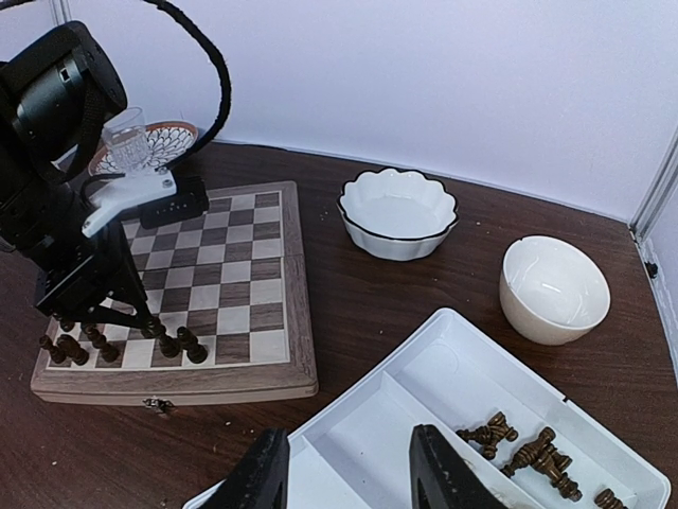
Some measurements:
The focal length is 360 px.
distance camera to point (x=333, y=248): 41.4 centimetres
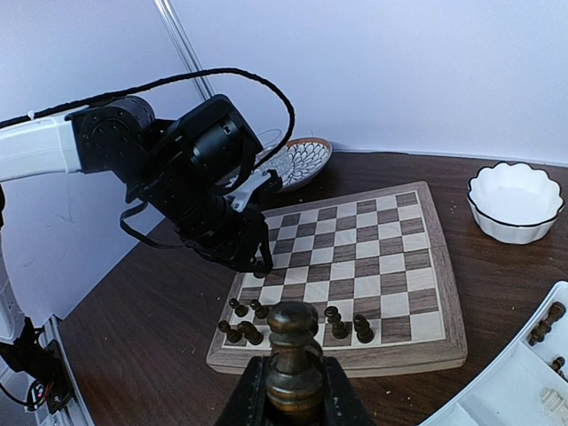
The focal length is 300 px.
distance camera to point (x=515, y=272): 28.0 centimetres
